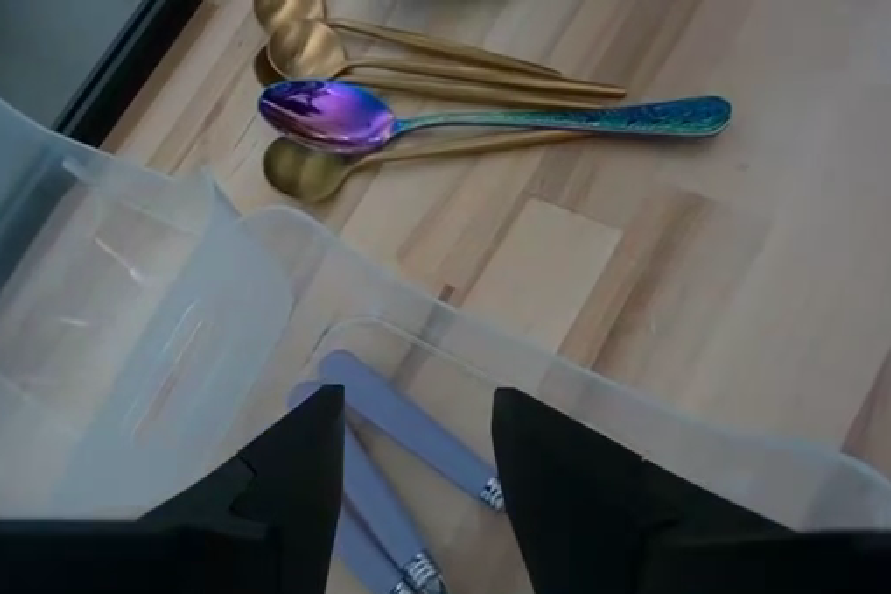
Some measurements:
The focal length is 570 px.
tool tip to the iridescent purple spoon located at (328,114), distance please
(in inches) No need to be exact. -> 8 inches
What's the remaining forward stroke to the gold spoon located at (305,44)? (in inches) No need to be exact. -> 9 inches
how far left right up down to get on the gold spoon located at (305,44)
(in inches) No need to be exact. -> left: 2 inches and up: 4 inches
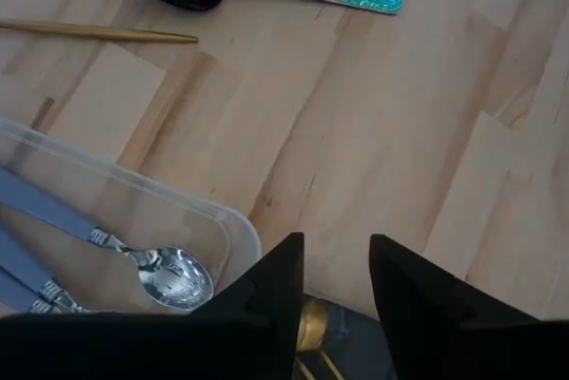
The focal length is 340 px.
tool tip to the silver spoon located at (176,280), distance please
(in inches) No need to be exact. -> 6 inches
